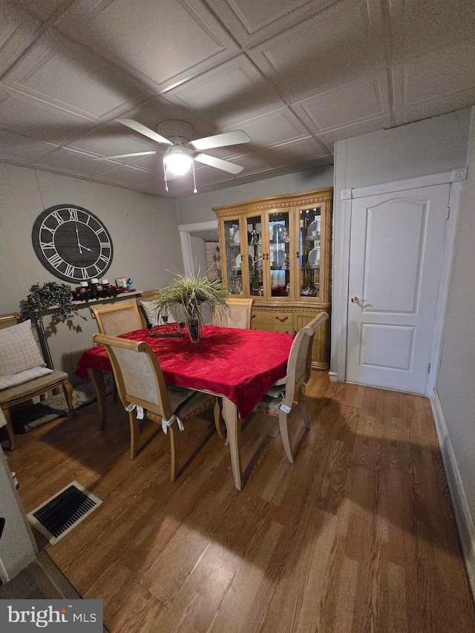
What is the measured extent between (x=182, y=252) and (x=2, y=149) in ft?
8.06

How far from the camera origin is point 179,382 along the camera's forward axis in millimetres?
1521

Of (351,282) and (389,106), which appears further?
(351,282)

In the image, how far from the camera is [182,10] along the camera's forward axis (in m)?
1.01

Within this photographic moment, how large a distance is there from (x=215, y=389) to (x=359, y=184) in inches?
88.6

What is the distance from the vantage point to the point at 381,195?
219cm

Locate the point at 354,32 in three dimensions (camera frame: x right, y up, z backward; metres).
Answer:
(0.55, 1.33, -1.14)

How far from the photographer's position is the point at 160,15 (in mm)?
1024

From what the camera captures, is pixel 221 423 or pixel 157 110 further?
pixel 221 423

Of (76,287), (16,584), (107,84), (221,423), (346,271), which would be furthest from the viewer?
(76,287)

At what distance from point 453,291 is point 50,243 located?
12.8ft

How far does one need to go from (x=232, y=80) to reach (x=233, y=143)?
0.98ft

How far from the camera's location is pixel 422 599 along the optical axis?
1.01 meters

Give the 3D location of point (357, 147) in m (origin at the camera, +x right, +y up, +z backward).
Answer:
(1.09, 1.53, -2.21)

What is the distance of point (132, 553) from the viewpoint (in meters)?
1.23

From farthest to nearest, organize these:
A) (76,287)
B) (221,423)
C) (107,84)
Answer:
(76,287), (221,423), (107,84)

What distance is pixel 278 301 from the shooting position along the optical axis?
10.3ft

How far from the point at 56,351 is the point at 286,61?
10.6ft

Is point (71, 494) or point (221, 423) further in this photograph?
point (221, 423)

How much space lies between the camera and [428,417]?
2.09 m

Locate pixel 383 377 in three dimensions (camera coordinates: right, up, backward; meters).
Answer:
(1.51, -0.63, -2.53)

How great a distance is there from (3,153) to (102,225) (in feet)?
3.43

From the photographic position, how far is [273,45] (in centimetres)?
120
